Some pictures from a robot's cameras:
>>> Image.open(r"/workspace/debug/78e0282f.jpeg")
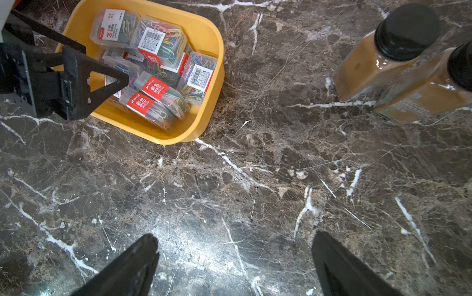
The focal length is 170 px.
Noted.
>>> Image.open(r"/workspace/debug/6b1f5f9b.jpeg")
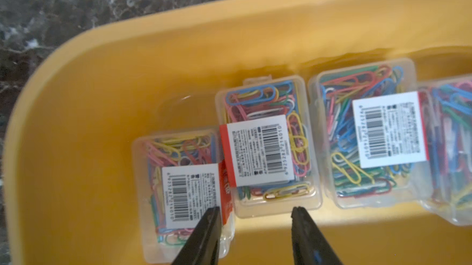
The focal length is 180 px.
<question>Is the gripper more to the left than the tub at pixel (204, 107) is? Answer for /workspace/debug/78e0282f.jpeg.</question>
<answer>nope</answer>
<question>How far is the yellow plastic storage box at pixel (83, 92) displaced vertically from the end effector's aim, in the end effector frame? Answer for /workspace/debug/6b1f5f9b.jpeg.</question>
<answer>up by 6.1 cm</answer>
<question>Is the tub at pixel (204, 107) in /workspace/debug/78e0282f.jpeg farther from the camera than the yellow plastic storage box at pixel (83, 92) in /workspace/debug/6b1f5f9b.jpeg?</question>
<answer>yep</answer>
